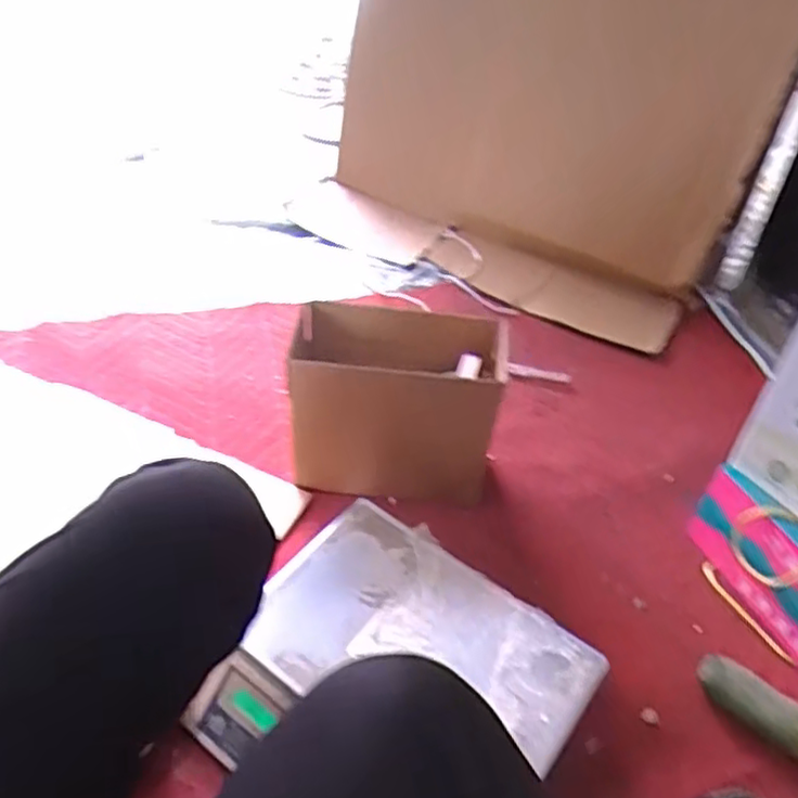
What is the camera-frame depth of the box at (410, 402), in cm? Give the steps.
Edge pixels: (286, 380), (507, 380)
True size across the line of sight ≈ 30.0 cm
Size in the image = 507 - 286 = 221 px
Focal length ≈ 720 px
Depth = focal length * true size / size in the image = 720 * 30.0 / 221 = 97.7 cm
